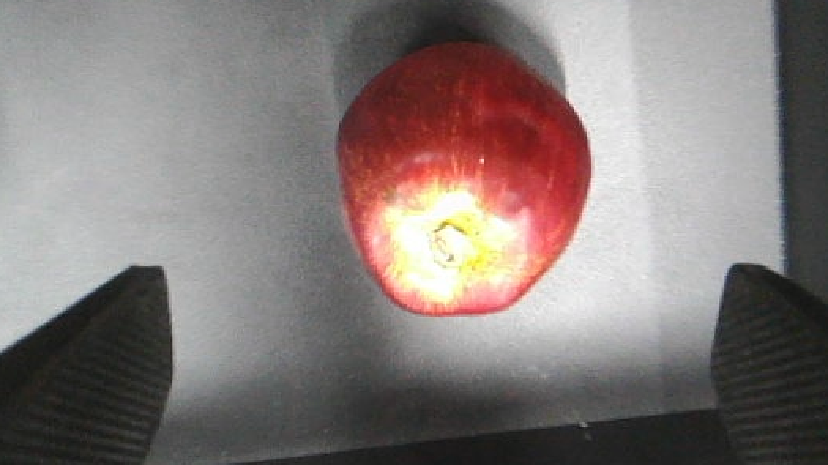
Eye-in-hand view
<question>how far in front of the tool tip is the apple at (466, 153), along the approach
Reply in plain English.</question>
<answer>Ignoring sideways offset, the apple at (466, 153) is ahead of the fingertips along the gripper's axis by 3 in.</answer>
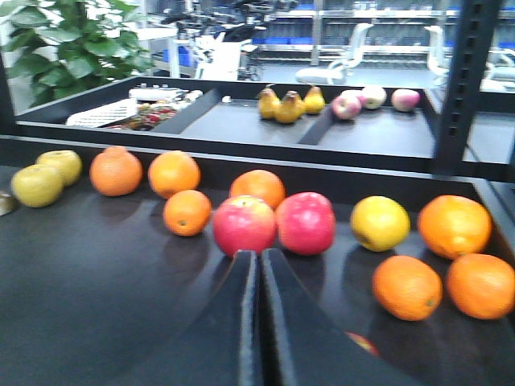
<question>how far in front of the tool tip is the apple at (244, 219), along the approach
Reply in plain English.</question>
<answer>Ignoring sideways offset, the apple at (244, 219) is ahead of the fingertips along the gripper's axis by 16 in.</answer>
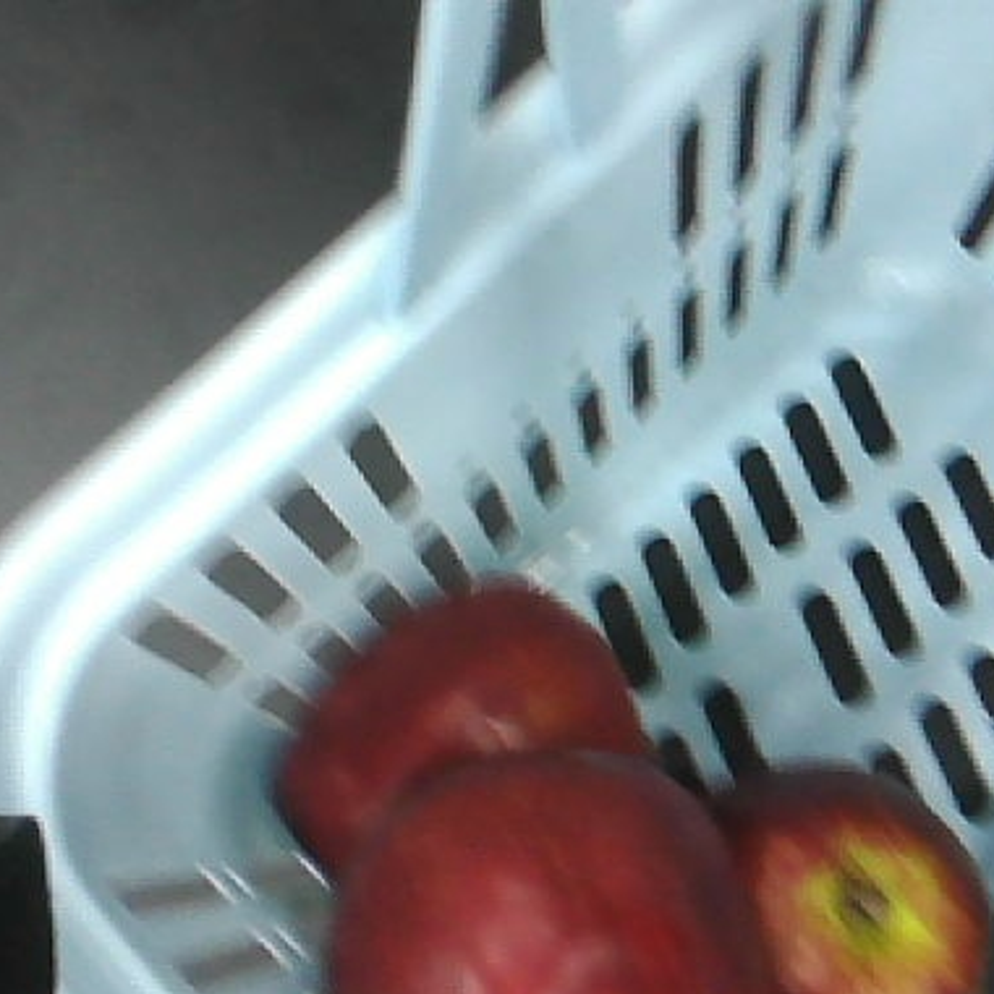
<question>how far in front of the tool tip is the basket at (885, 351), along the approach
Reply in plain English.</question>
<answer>Ignoring sideways offset, the basket at (885, 351) is ahead of the fingertips along the gripper's axis by 10 in.</answer>
